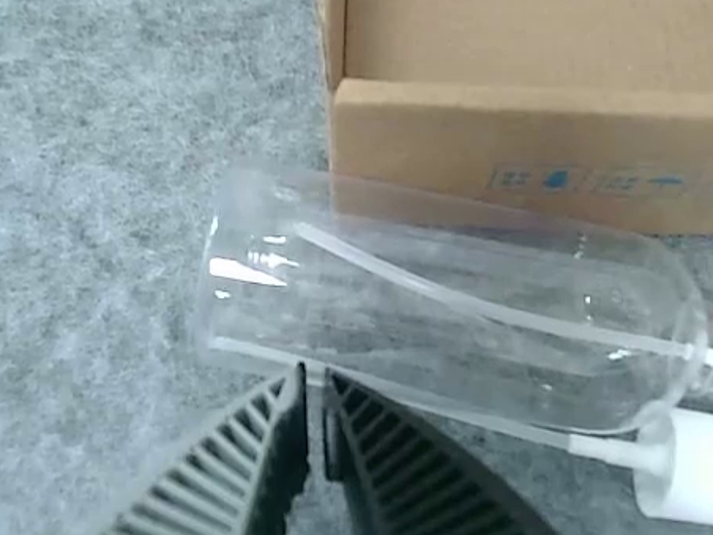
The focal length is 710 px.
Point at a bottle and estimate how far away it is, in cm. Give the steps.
Location: (467, 308)
Edge pixels: (528, 424), (568, 219)
Apparent span = √((568 - 528)² + (424 - 219)²) = 209 px
Physical span ≈ 4.5 cm
Depth = focal length × physical span / apparent span = 710 × 4.5 / 209 = 15.3 cm
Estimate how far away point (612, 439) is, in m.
0.153
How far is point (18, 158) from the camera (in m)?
0.175
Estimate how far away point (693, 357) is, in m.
0.145
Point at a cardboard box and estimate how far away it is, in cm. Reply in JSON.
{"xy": [642, 68], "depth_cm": 18.8}
